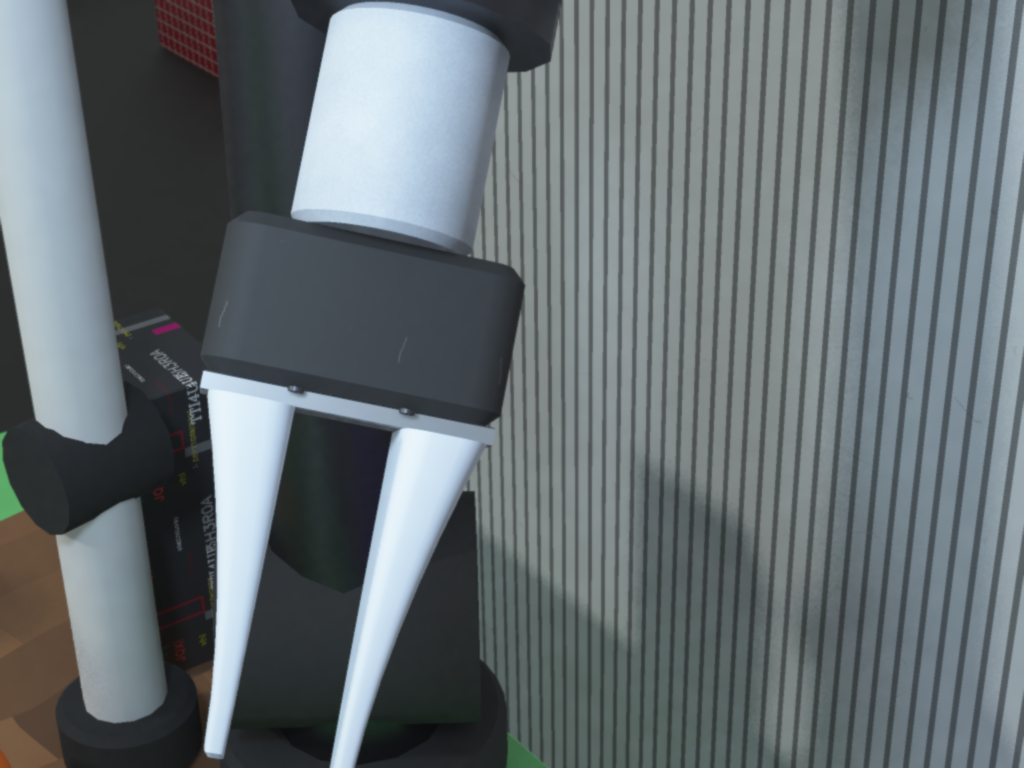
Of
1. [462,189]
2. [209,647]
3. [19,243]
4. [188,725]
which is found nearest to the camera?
[462,189]

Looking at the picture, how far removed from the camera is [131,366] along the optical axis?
36.80 inches

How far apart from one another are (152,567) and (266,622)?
0.146m

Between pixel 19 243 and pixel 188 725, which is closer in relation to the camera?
pixel 19 243

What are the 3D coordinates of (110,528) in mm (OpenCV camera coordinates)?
(-183, 66, 847)

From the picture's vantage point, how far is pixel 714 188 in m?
1.002

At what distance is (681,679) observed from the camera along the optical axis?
118.2 cm

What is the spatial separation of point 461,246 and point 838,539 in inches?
19.82

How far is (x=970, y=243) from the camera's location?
0.863 m

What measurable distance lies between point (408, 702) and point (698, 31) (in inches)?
15.06

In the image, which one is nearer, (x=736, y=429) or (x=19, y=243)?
(x=19, y=243)

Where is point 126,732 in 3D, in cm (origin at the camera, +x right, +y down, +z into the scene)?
(-18.6, 16.8, 89.4)

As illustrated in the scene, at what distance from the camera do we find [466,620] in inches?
32.47

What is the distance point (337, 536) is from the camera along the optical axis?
815 millimetres

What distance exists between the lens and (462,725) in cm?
89.5

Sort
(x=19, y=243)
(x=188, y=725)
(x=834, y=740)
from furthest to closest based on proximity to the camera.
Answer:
(x=834, y=740) → (x=188, y=725) → (x=19, y=243)

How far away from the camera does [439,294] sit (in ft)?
1.836

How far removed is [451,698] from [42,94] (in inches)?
12.58

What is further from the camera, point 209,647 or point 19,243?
point 209,647

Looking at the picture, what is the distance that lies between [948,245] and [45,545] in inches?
21.77

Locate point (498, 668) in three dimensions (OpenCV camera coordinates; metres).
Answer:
(-0.010, 0.212, 1.382)

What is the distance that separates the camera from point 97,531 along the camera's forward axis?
84.6cm

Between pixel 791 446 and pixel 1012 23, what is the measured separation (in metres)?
0.294
